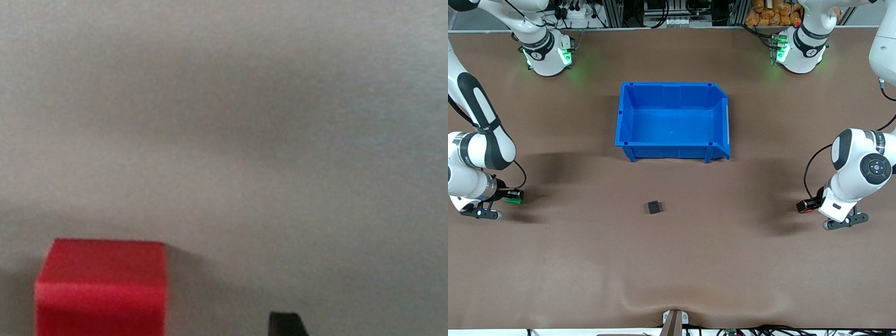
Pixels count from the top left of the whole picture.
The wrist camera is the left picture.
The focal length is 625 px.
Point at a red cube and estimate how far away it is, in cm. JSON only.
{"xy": [101, 320], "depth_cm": 15.2}
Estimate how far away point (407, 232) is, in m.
0.19
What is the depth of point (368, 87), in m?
0.18
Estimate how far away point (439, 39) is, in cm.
17.9
